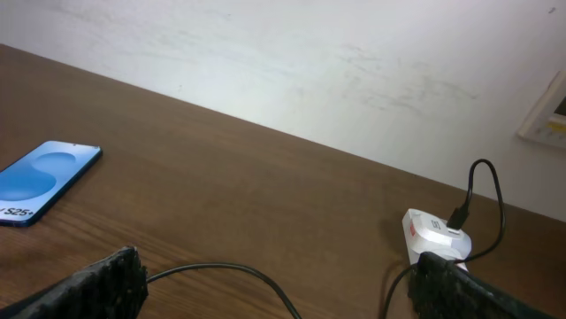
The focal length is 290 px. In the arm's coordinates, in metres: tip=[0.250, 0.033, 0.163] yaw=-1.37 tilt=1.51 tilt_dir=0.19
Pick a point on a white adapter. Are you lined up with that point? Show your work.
White adapter: at (443, 240)
Where the gripper would land if it went straight down: below the picture
Gap right in the picture ≈ 0.222 m
Gap up in the picture ≈ 0.184 m
Picture right, in the arm's axes = (cos(yaw), sin(yaw)) = (cos(-1.37), sin(-1.37)) = (0.199, -0.980)
Picture up, in the arm's axes = (-sin(yaw), cos(yaw)) = (0.980, 0.199)
Move = gap right · picture right + gap up · picture up = 0.222 · (0.199, -0.980) + 0.184 · (0.980, 0.199) = (0.224, -0.181) m
Goal = tip + move = (0.250, 0.033) + (0.224, -0.181) = (0.474, -0.148) m
Length of the move = √(0.224² + (-0.181)²) = 0.288 m
Lined up (within 0.02 m)? 0.288 ≥ 0.02, so no
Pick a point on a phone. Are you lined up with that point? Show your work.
Phone: at (38, 178)
Where the gripper would land if it went straight down: below the picture
Gap right in the picture ≈ -0.255 m
Gap up in the picture ≈ 0.211 m
Picture right, in the arm's axes = (cos(yaw), sin(yaw)) = (cos(-1.37), sin(-1.37)) = (0.199, -0.980)
Picture up, in the arm's axes = (-sin(yaw), cos(yaw)) = (0.980, 0.199)
Move = gap right · picture right + gap up · picture up = -0.255 · (0.199, -0.980) + 0.211 · (0.980, 0.199) = (0.156, 0.292) m
Goal = tip + move = (0.250, 0.033) + (0.156, 0.292) = (0.406, 0.325) m
Length of the move = √(0.156² + 0.292²) = 0.331 m
Lined up (within 0.02 m)? 0.331 ≥ 0.02, so no
